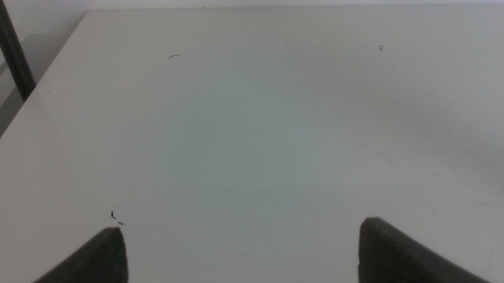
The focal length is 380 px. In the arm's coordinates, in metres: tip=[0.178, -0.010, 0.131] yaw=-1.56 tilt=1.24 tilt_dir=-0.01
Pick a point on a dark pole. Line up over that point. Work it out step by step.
Dark pole: pixel (10, 46)
Going straight down, the gripper lands: below the image
Gap right in the image ≈ -0.225 m
Gap up in the image ≈ 0.295 m
Image right, in the arm's axes = (cos(yaw), sin(yaw)) = (cos(-1.56), sin(-1.56)) = (0.011, -1.000)
Image up, in the arm's axes = (-sin(yaw), cos(yaw)) = (1.000, 0.011)
Move = gap right · image right + gap up · image up = -0.225 · (0.011, -1.000) + 0.295 · (1.000, 0.011) = (0.293, 0.228) m
Target = tip + move = (0.178, -0.010) + (0.293, 0.228) = (0.471, 0.218) m
Length of the move = √(0.293² + 0.228²) = 0.371 m
Lined up to begin with (within 0.02 m)? 0.371 ≥ 0.02, so no
